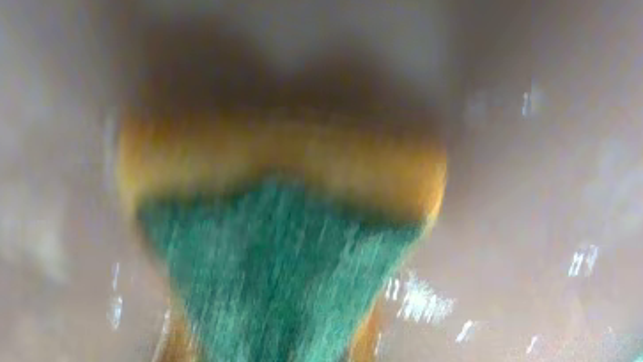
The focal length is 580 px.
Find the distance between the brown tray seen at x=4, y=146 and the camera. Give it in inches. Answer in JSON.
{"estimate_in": 3.9}
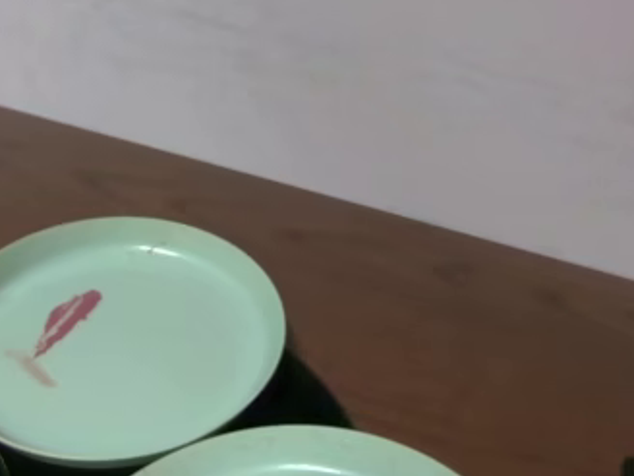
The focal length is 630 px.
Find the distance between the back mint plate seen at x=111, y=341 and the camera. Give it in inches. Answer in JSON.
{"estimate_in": 13.7}
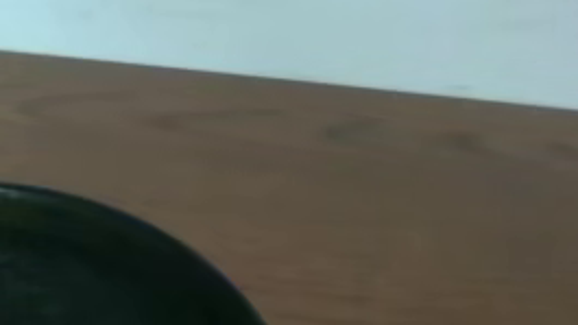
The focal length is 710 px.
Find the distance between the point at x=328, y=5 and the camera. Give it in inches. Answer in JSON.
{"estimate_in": 23.0}
